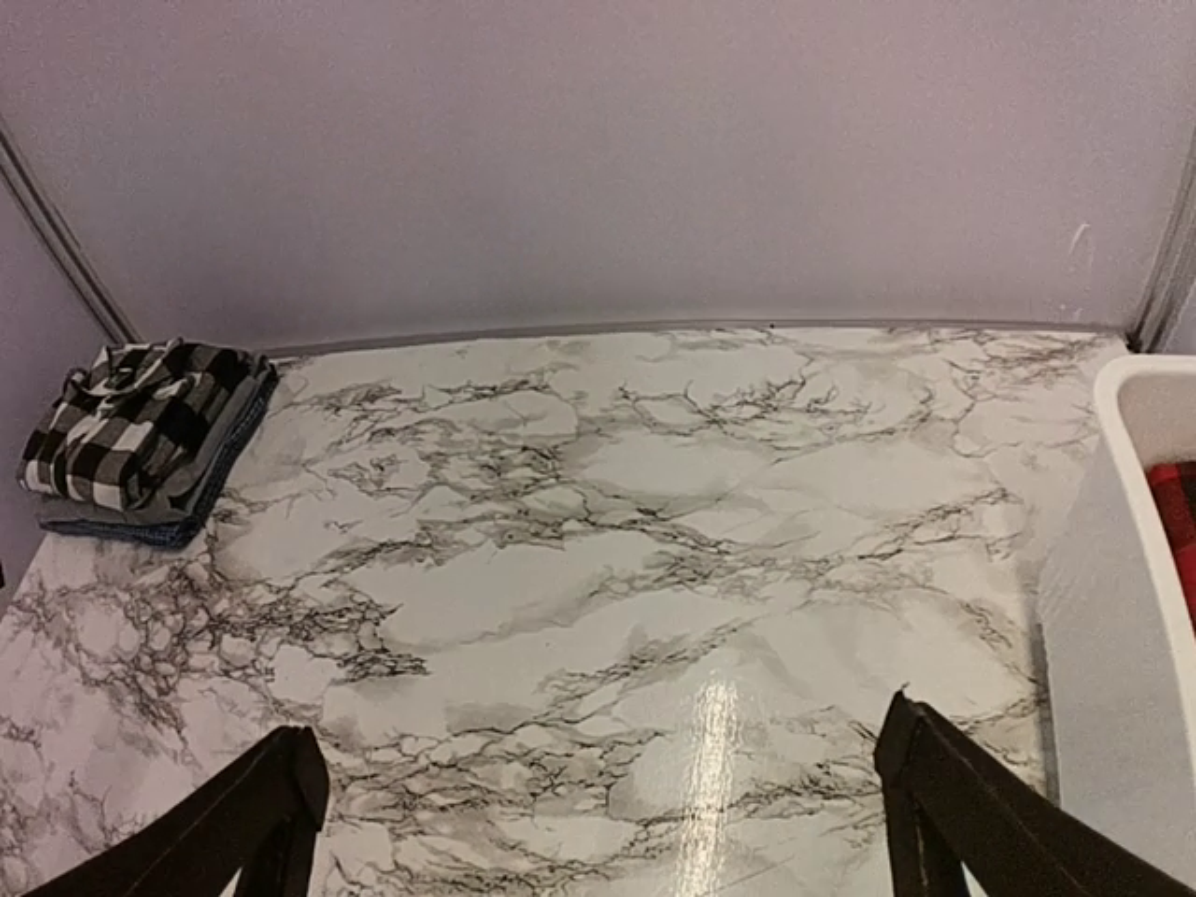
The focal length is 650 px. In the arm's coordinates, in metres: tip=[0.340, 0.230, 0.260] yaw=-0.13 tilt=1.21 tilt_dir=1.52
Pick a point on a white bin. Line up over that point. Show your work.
White bin: at (1118, 640)
Where the gripper would land: (682, 874)
Offset right in the image ~ 0.198 m
Offset up in the image ~ 0.045 m
Image right, in the arm's axes = (cos(yaw), sin(yaw)) = (cos(-0.13), sin(-0.13)) = (0.992, -0.130)
Image up, in the arm's axes = (-sin(yaw), cos(yaw)) = (0.130, 0.992)
Move = offset right * image right + offset up * image up = 0.198 * (0.992, -0.130) + 0.045 * (0.130, 0.992) = (0.202, 0.019) m
Goal = tip + move = (0.340, 0.230) + (0.202, 0.019) = (0.542, 0.249) m
Length of the move = sqrt(0.202**2 + 0.019**2) = 0.203 m
Lined up before the move (within 0.02 m)? 0.203 >= 0.02, so no
